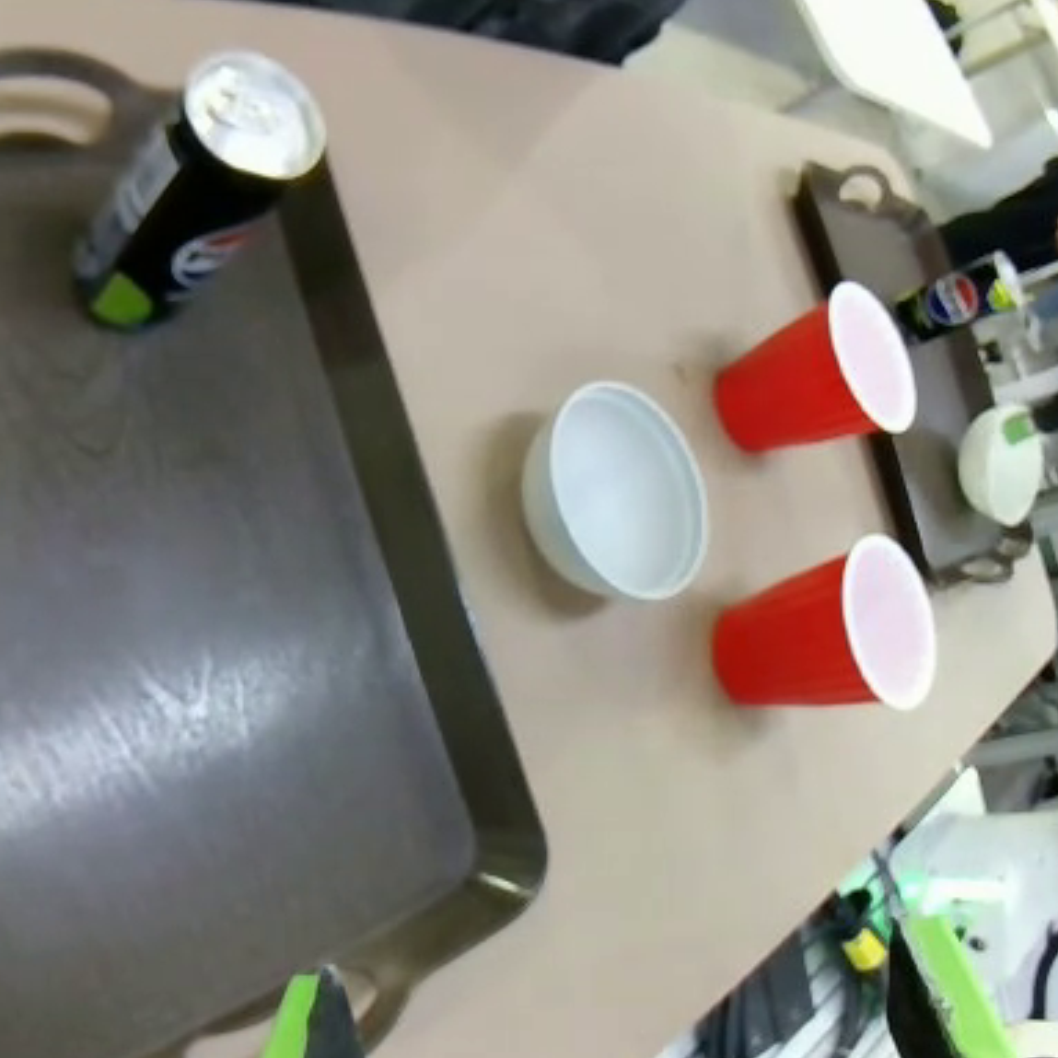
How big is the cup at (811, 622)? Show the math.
Physical size ≈ 13.0 cm
Opposite edges: (716, 622), (932, 622)
Size in pixels = 932 − 716 = 216 px
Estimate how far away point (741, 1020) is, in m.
0.773
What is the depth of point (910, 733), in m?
0.772
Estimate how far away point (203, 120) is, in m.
0.290
